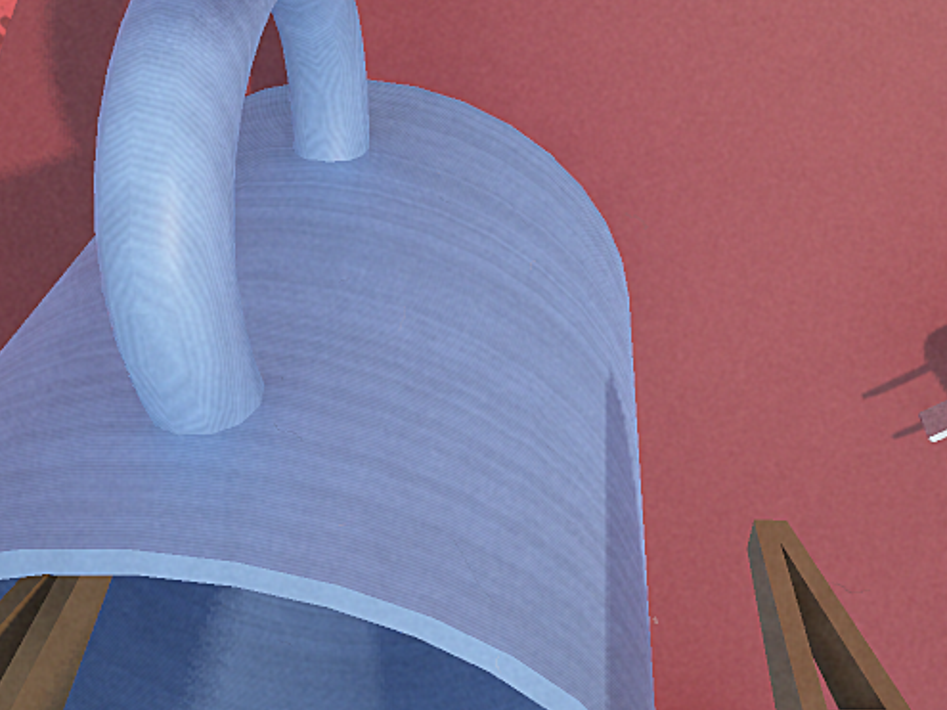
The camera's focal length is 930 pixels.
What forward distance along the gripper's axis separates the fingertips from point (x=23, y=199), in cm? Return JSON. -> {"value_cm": 7.4}
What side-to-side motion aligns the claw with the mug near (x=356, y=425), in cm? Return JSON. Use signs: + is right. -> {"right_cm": -0.6}
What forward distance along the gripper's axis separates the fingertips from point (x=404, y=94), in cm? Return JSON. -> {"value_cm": 6.9}
